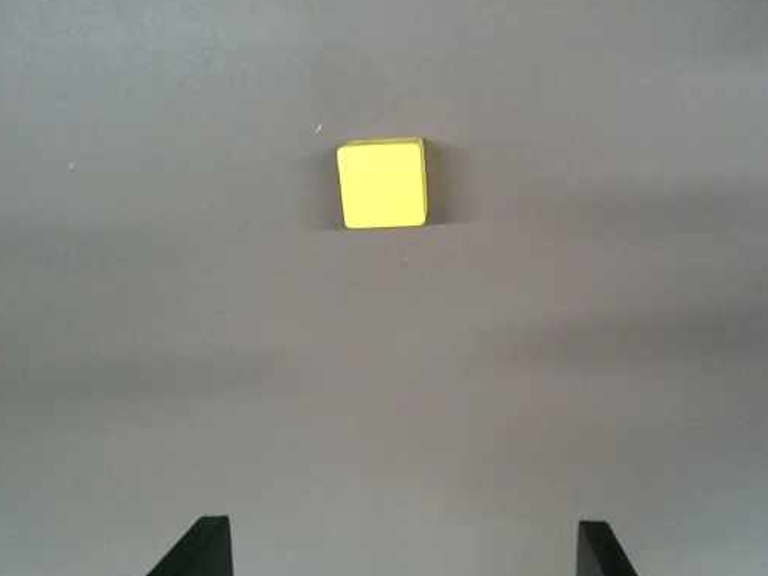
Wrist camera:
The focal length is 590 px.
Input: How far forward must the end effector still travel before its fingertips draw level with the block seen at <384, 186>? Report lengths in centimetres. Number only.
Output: 20.6
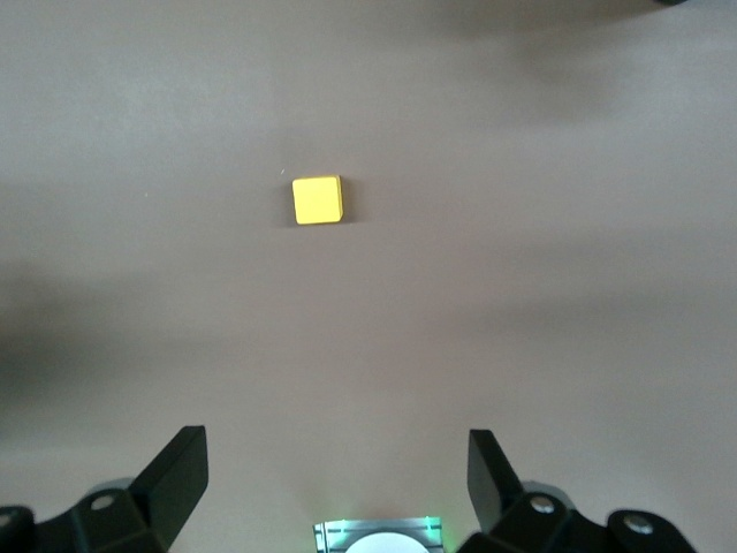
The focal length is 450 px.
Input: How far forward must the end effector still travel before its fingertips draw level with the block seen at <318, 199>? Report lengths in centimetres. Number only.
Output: 35.1
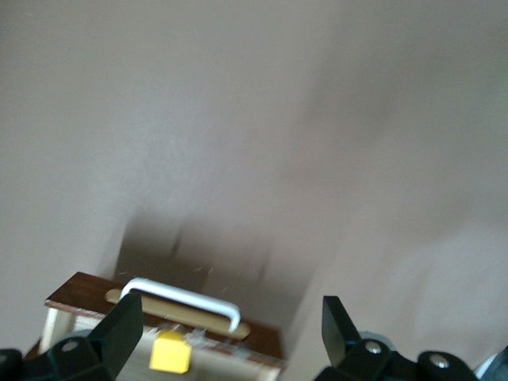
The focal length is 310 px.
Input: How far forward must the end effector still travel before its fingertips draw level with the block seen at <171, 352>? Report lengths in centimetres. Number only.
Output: 24.4
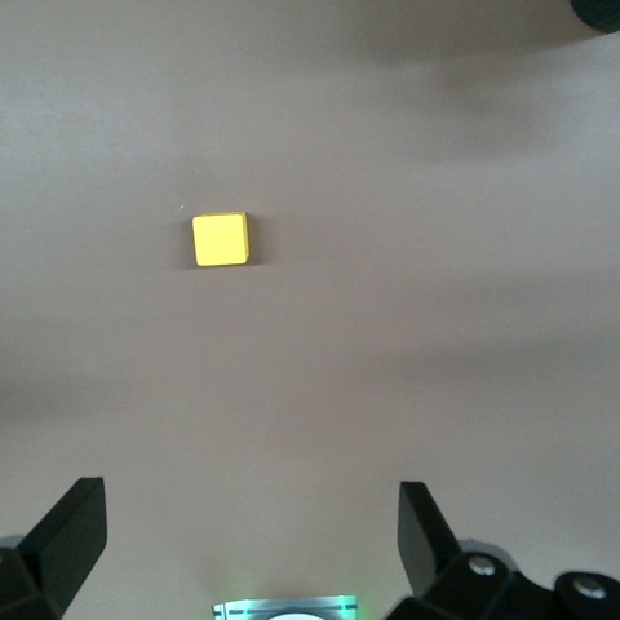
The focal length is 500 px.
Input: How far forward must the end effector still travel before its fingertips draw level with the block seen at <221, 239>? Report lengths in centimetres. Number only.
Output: 35.1
